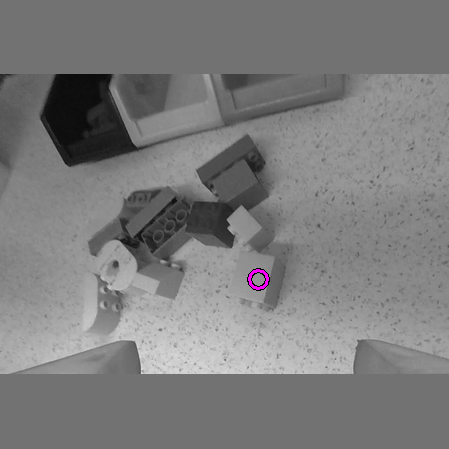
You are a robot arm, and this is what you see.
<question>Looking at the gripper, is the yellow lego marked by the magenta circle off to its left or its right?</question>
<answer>I'd say right.</answer>
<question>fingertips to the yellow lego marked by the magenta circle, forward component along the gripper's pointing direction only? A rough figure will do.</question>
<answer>Still 14 cm.</answer>
